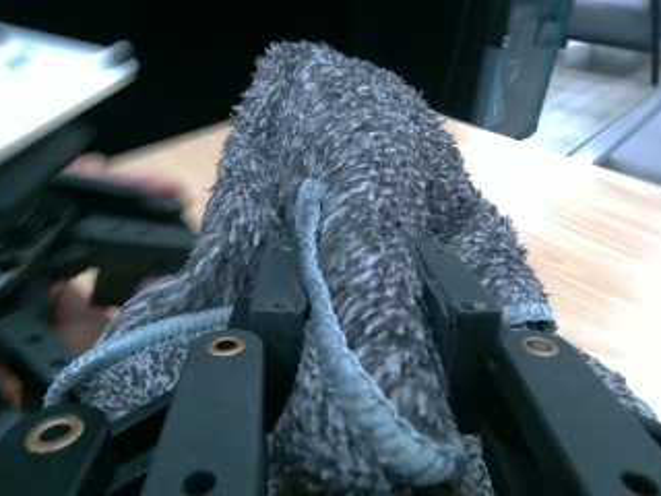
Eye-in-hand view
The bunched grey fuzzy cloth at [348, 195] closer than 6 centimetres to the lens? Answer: no
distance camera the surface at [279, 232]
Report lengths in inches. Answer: The camera is 4.2 inches from the surface at [279, 232].
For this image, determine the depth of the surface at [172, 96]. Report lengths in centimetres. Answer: 99.7 centimetres from the camera.
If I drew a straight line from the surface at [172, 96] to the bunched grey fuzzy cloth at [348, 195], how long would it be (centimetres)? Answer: I'd say 102.6 centimetres.
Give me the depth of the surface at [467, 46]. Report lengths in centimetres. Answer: 131.3 centimetres from the camera.
